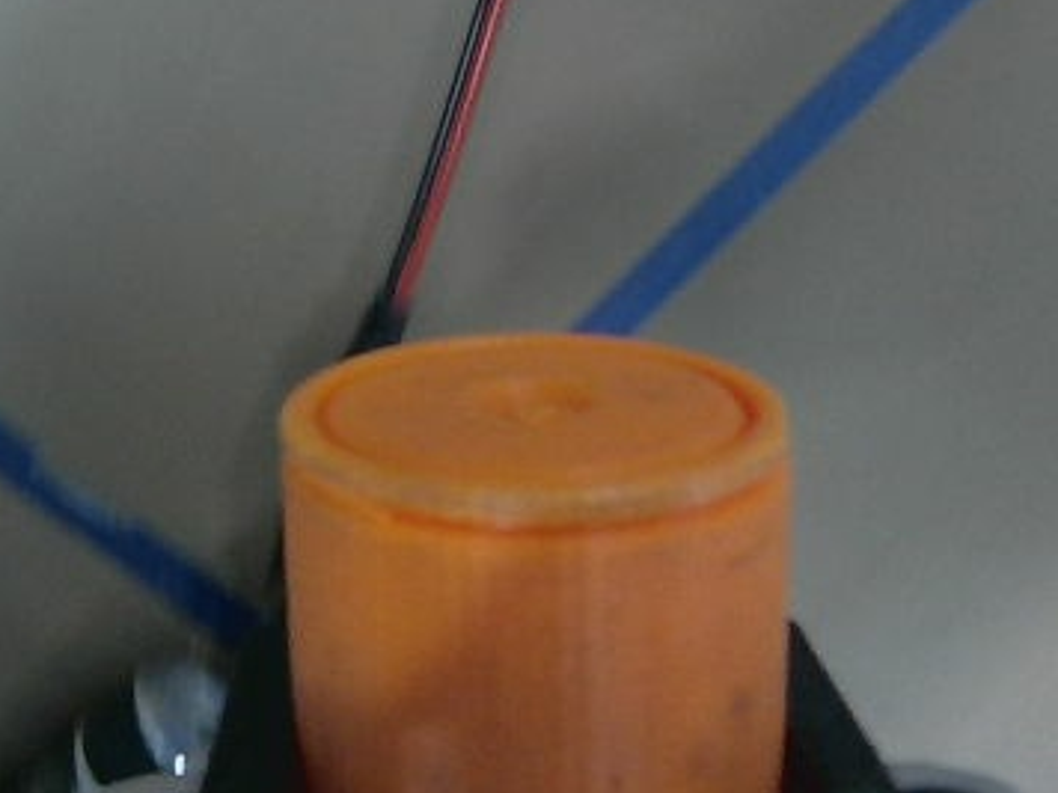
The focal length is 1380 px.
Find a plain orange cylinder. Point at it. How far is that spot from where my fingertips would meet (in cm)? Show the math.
Where the fingertips would meet: pixel (516, 698), depth ≈ 16.0 cm
Plain orange cylinder: pixel (536, 527), depth ≈ 11.1 cm
Forward = object depth - fingertip depth = 11.1 - 16.0 = -4.9 cm
Right of the fingertips ≈ -0.2 cm
Down from the fingertips ≈ -3.1 cm
Distance = √(forward² + right² + down²) = √((-4.9)² + (-0.2)² + (-3.1)²) = 5.8 cm
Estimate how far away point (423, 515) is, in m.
0.114
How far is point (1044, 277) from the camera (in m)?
0.269
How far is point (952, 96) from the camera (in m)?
0.257
